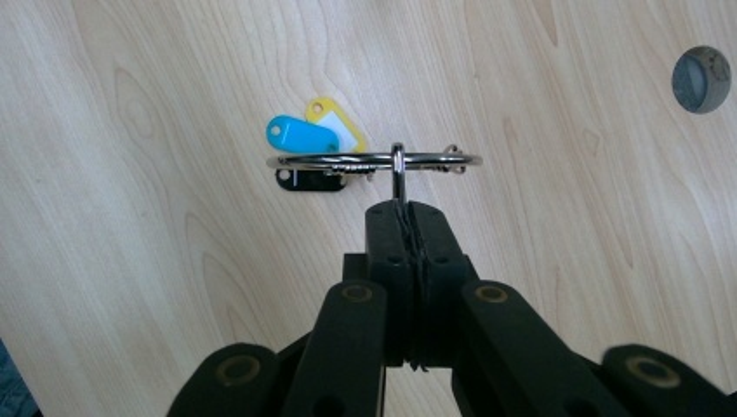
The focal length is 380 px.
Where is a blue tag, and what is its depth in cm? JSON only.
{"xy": [296, 136], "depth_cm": 23.5}
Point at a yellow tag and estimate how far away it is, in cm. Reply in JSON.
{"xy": [324, 113], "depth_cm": 24.6}
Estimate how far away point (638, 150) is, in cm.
28.0
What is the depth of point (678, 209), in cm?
28.9
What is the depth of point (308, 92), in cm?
24.3
